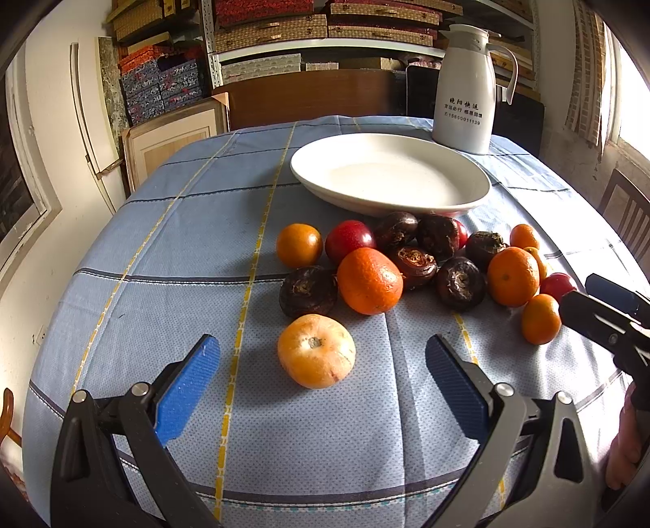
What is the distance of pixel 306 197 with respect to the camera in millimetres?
292

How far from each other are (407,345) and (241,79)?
1.328 m

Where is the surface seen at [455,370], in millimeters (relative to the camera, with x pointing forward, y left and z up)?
(81, -51, -40)

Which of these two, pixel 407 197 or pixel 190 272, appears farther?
pixel 407 197

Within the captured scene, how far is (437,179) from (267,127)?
47.9 centimetres

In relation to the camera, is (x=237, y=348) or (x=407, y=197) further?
(x=407, y=197)

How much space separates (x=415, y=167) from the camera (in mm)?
334

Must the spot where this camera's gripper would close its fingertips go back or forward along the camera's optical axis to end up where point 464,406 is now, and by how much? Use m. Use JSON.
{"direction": "back", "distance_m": 0.061}

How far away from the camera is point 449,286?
6.44 inches

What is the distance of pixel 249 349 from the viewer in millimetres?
158

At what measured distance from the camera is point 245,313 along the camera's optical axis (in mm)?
179

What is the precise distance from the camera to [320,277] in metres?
0.172

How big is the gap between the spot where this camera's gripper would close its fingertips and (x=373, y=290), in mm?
41

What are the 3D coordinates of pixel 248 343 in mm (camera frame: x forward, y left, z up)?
(160, 50, -52)

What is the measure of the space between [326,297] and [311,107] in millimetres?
1169

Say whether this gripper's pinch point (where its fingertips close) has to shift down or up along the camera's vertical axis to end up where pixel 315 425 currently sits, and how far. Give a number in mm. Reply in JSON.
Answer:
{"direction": "down", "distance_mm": 54}

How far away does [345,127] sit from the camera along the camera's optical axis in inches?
20.88

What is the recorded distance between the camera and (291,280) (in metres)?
0.173

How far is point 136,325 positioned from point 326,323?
0.167 m

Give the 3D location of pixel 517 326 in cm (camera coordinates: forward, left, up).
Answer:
(14.9, -15.5, -4.6)

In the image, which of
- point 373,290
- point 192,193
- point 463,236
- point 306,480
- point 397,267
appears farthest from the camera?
point 192,193

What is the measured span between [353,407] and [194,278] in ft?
0.561

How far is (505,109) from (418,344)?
152.7 cm

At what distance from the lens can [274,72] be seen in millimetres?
928

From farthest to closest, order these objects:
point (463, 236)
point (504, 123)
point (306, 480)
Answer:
point (504, 123) → point (463, 236) → point (306, 480)

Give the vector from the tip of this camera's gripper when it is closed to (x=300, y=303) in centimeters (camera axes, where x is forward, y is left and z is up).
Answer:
(3.0, 1.4, 1.2)
